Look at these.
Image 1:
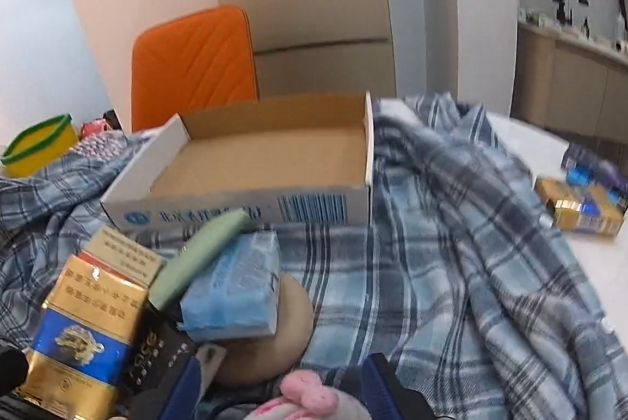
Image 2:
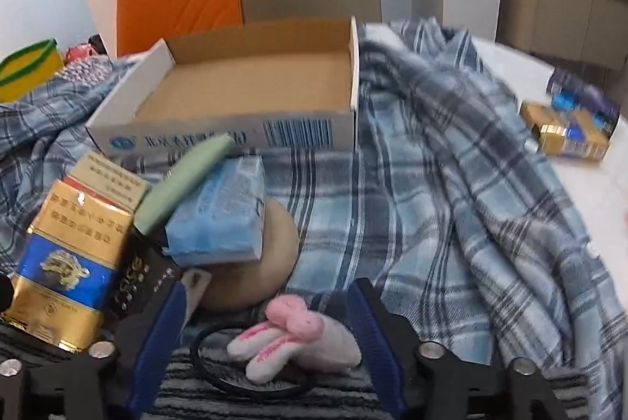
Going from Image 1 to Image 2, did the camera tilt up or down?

down

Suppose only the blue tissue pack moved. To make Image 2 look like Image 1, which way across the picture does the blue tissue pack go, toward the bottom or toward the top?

toward the bottom

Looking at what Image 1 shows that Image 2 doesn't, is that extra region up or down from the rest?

up

